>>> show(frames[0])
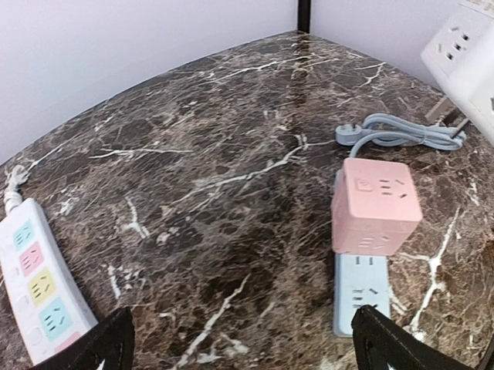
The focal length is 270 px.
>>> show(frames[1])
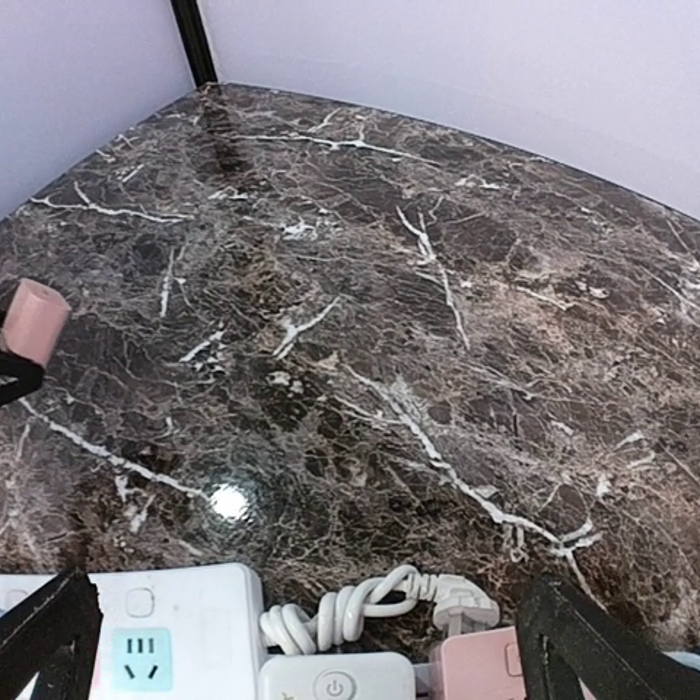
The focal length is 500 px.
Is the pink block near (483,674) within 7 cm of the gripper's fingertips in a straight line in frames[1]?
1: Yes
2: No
2
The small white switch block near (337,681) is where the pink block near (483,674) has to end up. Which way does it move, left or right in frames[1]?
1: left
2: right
1
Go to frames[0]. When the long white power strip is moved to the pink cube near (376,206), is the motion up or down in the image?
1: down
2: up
2
